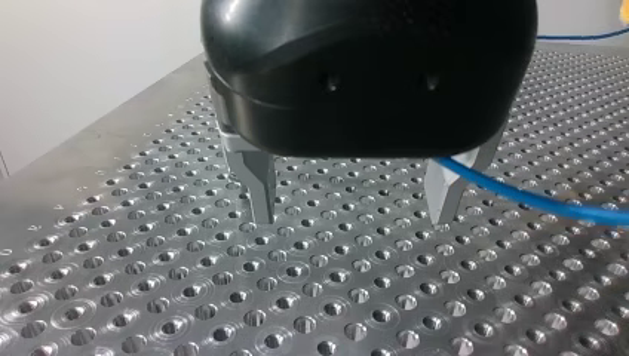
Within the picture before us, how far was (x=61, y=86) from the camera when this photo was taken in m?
1.32

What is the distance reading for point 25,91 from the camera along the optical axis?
1.35 meters

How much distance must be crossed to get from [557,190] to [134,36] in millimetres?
1203

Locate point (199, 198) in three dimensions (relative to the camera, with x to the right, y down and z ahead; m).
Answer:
(-0.068, 0.003, 0.256)

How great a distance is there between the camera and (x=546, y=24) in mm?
1035

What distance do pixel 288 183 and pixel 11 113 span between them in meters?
1.48

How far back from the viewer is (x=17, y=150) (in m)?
1.47

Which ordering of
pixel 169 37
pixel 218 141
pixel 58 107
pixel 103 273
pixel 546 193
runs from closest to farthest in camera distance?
pixel 103 273
pixel 546 193
pixel 218 141
pixel 169 37
pixel 58 107

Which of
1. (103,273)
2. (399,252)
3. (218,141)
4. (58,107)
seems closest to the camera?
(103,273)

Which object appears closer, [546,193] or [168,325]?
[168,325]

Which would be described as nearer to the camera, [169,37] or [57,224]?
[57,224]

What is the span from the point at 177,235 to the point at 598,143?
0.31 m

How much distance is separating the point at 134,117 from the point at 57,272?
0.19 metres

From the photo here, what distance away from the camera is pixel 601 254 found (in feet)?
0.74

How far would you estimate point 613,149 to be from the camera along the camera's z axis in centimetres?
33.7

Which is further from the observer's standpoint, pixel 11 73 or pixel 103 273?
pixel 11 73

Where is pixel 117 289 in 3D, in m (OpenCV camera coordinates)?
(-0.085, 0.041, 0.191)

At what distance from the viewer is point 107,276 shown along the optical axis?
199 millimetres

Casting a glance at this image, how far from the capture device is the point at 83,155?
298 mm

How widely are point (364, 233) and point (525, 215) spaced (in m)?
0.09

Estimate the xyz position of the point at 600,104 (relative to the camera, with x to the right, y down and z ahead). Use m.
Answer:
(0.263, -0.082, 0.425)

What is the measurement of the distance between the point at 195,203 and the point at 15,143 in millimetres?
1523

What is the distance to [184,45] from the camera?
3.948 feet
